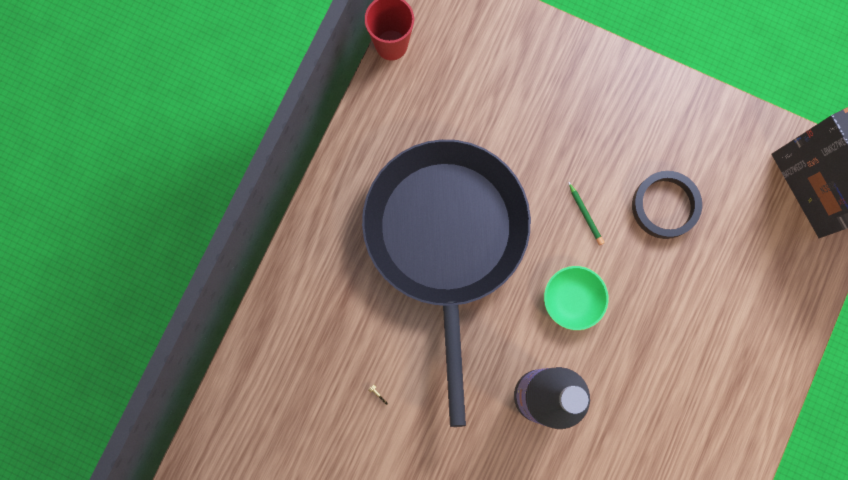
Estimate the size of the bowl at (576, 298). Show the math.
Actual span ≈ 9.1 cm
Edges: (544, 298), (608, 298)
Apparent span = 608 − 544 = 64 px
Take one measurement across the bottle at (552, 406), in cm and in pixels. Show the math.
Actual span ≈ 7.1 cm
Edges: (552, 368), (552, 427)
Apparent span = 427 − 368 = 59 px
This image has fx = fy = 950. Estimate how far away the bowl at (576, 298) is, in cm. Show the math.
Distance = focal length × actual span ÷ apparent span = 950 × 9.1 ÷ 64 = 135.1 cm
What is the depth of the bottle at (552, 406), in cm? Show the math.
Distance = focal length × actual span ÷ apparent span = 950 × 7.1 ÷ 59 = 114.3 cm
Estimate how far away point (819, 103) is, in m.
2.233
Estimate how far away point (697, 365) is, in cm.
136.4
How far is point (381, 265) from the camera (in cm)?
134.7
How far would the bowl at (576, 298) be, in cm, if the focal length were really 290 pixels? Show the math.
Distance = focal length × actual span ÷ apparent span = 290 × 9.1 ÷ 64 = 41.2 cm
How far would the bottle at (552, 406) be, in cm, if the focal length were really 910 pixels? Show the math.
Distance = focal length × actual span ÷ apparent span = 910 × 7.1 ÷ 59 = 109.5 cm
